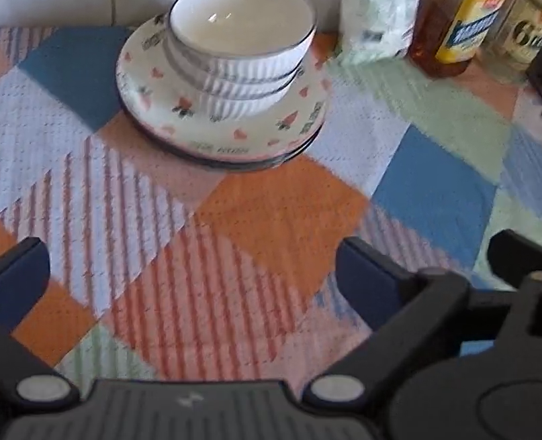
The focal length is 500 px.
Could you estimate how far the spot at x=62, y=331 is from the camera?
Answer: About 35.1cm.
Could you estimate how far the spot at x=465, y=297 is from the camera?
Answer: About 9.5cm.
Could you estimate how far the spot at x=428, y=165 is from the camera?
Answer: About 52.2cm.
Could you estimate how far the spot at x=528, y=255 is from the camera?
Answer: About 16.2cm.
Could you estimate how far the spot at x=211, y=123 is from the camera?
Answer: About 45.3cm.
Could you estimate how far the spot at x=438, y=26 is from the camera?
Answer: About 55.4cm.
